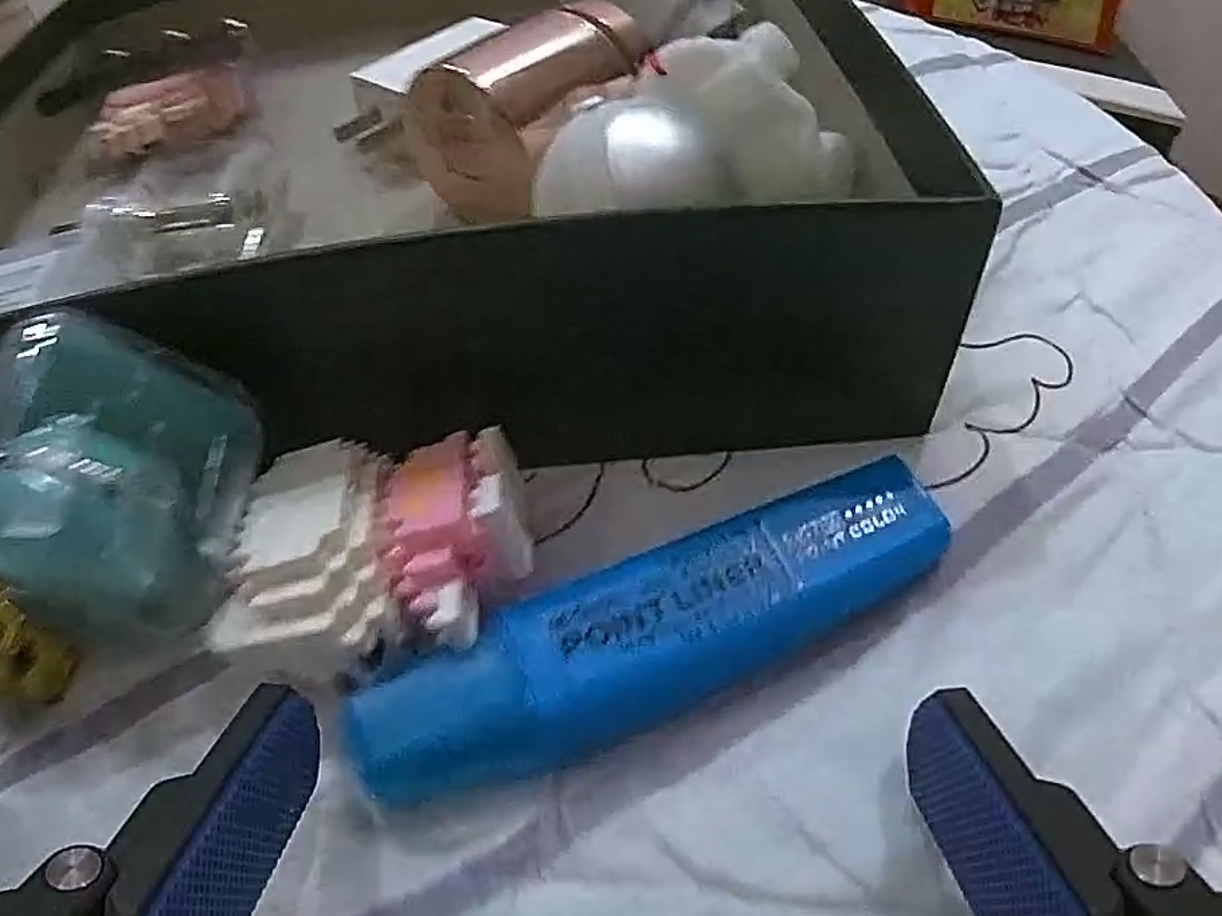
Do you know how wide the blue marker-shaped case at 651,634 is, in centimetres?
Best guess: 2.6 centimetres.
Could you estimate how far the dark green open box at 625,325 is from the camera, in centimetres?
I'd estimate 12.9 centimetres.
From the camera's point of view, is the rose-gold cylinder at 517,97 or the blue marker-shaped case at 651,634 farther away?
The rose-gold cylinder sits farther back.
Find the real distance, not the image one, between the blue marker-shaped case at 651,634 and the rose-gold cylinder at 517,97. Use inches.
Roughly 4.7 inches.
